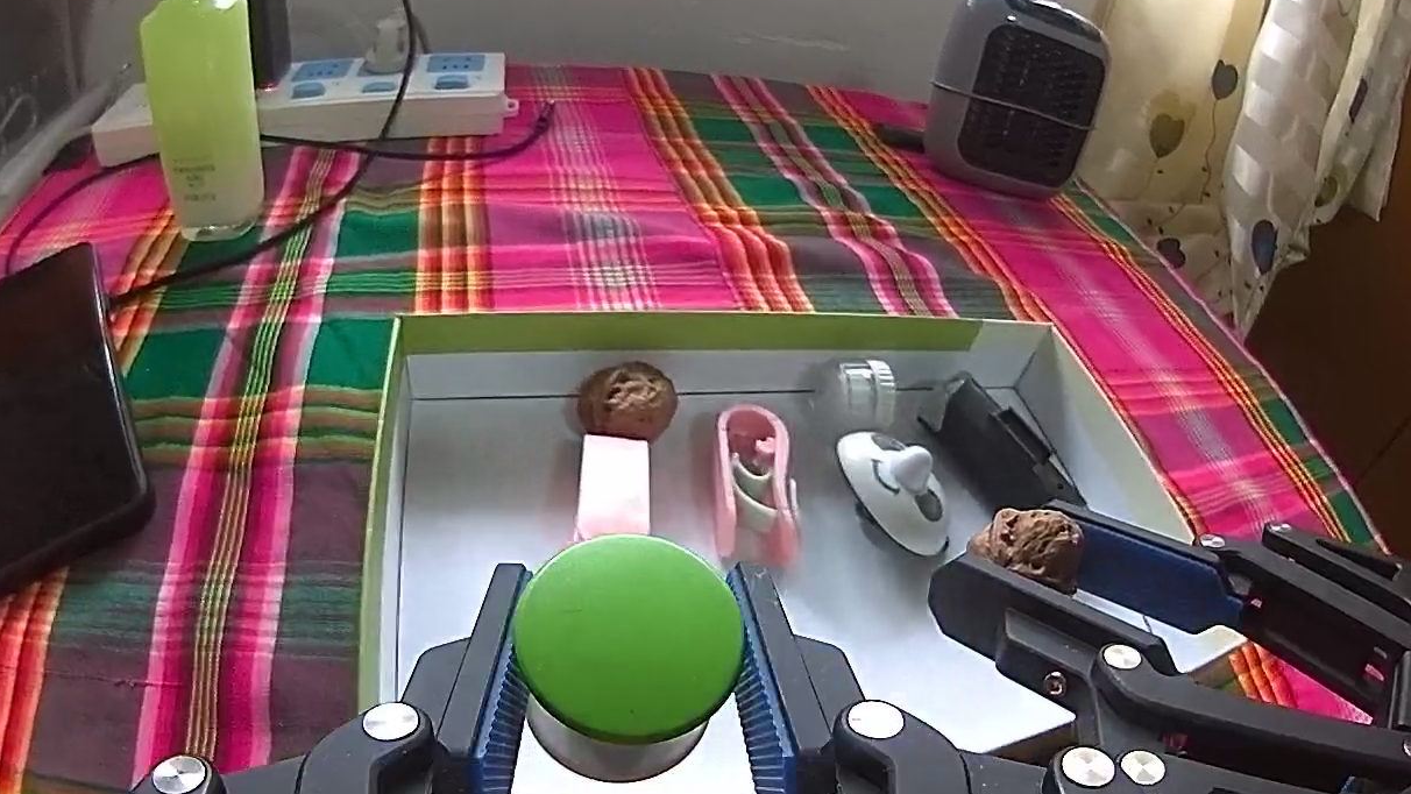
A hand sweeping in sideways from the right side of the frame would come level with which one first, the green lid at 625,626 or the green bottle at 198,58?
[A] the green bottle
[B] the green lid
B
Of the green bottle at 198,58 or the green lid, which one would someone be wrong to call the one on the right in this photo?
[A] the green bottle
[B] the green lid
A
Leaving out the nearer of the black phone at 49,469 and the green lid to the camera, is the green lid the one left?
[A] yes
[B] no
B
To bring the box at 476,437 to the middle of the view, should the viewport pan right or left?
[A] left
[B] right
A
